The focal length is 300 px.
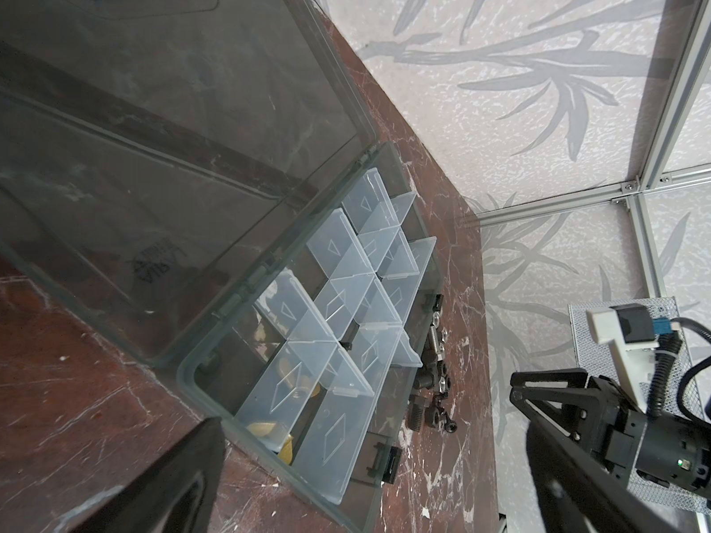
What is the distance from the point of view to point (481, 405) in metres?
0.66

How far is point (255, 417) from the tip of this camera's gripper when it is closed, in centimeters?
13.1

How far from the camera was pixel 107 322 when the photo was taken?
0.15 m

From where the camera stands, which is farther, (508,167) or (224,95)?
(508,167)

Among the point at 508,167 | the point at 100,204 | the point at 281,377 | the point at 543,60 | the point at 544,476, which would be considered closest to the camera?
the point at 544,476

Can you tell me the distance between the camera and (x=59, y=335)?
15.2 centimetres

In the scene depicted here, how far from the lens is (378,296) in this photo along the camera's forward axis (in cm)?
28.0

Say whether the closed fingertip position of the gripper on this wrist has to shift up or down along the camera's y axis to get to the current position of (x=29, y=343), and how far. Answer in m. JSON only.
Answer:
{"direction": "up", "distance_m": 0.019}

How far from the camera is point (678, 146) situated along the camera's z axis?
556mm

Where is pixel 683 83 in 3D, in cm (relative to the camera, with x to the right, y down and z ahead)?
(47.8, -25.0, 39.8)

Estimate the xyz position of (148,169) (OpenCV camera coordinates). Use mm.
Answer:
(-122, -54, 187)

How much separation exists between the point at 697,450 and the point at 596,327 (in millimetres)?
117

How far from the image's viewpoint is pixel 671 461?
239mm

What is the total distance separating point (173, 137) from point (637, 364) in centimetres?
42.0

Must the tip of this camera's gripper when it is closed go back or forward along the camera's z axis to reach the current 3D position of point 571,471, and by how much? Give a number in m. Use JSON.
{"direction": "back", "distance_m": 0.024}

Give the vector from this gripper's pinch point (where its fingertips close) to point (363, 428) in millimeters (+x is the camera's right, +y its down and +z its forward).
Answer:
(0, 65, 135)

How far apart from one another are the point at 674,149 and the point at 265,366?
851mm

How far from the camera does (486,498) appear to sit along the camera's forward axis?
62.0 cm

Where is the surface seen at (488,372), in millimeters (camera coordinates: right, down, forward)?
(346, 256, 748)

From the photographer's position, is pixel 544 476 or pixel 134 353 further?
pixel 134 353

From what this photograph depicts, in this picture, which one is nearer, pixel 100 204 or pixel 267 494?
pixel 100 204

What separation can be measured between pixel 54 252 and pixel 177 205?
0.06 metres

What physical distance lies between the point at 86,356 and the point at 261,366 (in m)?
0.10

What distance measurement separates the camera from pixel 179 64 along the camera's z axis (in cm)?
20.9

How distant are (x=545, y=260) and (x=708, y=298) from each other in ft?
1.03

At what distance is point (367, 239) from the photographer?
0.33m

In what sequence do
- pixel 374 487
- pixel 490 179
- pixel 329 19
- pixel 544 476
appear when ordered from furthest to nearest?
pixel 490 179 → pixel 329 19 → pixel 374 487 → pixel 544 476
